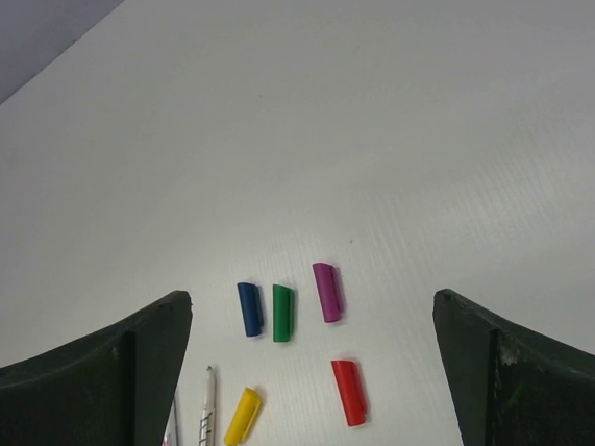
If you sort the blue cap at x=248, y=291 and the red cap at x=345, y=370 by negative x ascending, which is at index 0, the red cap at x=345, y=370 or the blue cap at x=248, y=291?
the red cap

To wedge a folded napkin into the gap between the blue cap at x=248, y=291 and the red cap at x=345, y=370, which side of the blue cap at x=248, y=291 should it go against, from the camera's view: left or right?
right

